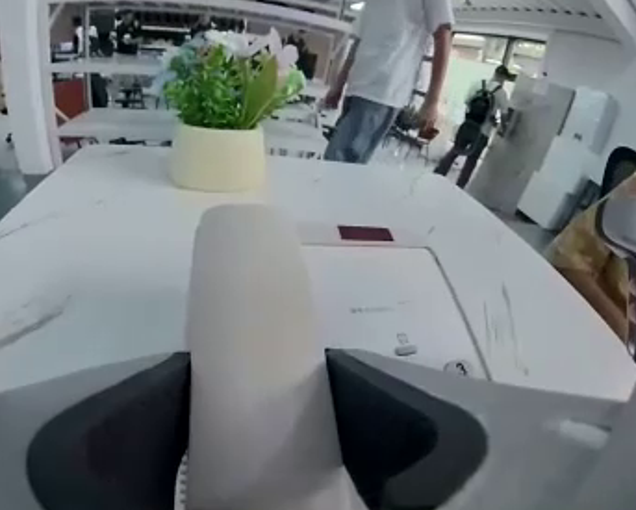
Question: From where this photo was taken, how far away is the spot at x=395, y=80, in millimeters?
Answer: 975mm

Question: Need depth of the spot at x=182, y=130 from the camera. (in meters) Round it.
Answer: 0.26m

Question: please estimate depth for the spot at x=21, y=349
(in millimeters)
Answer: 118mm

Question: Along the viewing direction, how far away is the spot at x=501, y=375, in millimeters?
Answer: 221mm

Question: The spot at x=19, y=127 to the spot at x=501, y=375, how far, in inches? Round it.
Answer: 88in

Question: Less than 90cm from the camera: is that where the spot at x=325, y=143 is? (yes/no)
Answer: no

